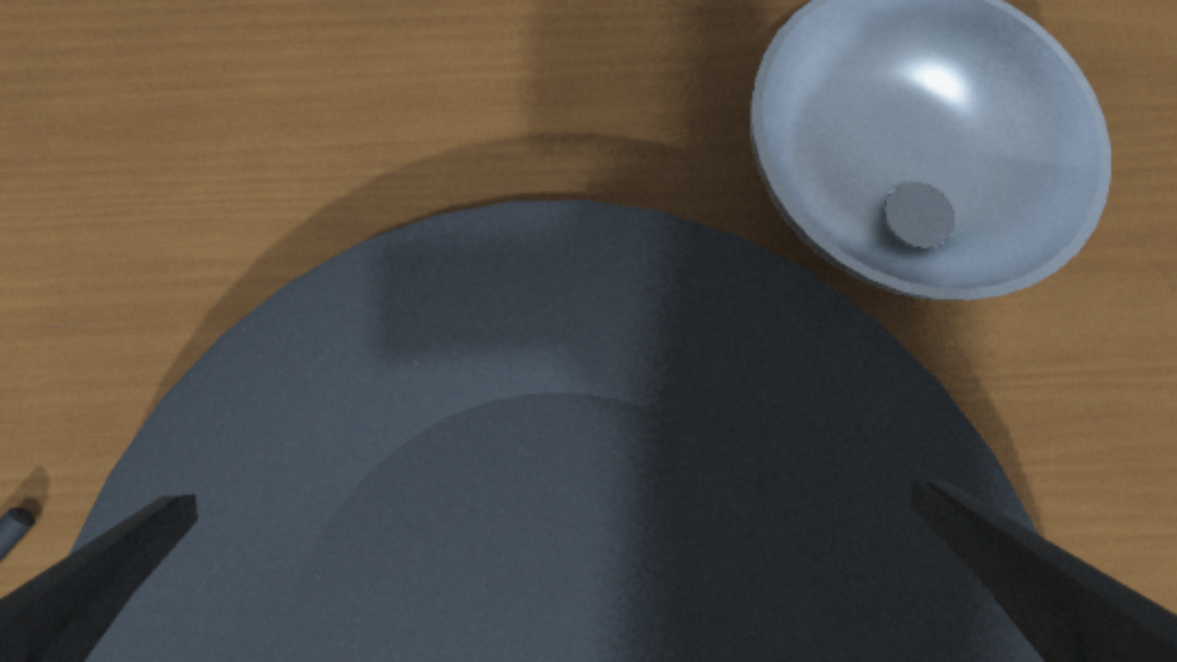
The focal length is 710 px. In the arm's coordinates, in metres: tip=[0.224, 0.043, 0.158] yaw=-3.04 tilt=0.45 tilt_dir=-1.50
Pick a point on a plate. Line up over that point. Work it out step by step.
Plate: pixel (559, 522)
Spot straight below the gripper: (546, 475)
Error right in the picture ~ 0.004 m
Error up in the picture ~ -0.012 m
Picture right, in the arm's axes = (cos(yaw), sin(yaw)) = (cos(-3.04), sin(-3.04)) = (-0.995, -0.101)
Picture up, in the arm's axes = (-sin(yaw), cos(yaw)) = (0.101, -0.995)
Move = error right * picture right + error up * picture up = 0.004 * (-0.995, -0.101) + (-0.012) * (0.101, -0.995) = (-0.005, 0.012) m
Goal = tip + move = (0.224, 0.043) + (-0.005, 0.012) = (0.219, 0.055) m
Length of the move = sqrt((-0.005)**2 + 0.012**2) = 0.013 m
Already lined up (within 0.02 m)? 0.013 < 0.02, so yes
